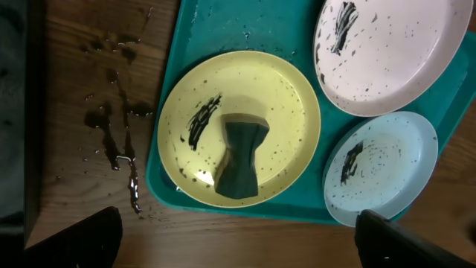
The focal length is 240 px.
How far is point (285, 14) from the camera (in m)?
0.25
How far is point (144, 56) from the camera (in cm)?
23.8
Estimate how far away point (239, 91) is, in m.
0.27
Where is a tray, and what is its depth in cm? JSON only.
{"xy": [222, 26], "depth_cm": 24.3}
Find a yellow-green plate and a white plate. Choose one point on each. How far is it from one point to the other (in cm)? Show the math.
Yellow-green plate: pixel (263, 88), depth ~ 27.2 cm
White plate: pixel (405, 33), depth ~ 28.2 cm
Gap in the image plane ~ 18.2 cm
Depth gap = 28.2 - 27.2 = 1.0 cm
Total distance = sqrt(gap in the image plane**2 + depth gap**2) = sqrt(18.2**2 + 1.0**2) = 18.2 cm
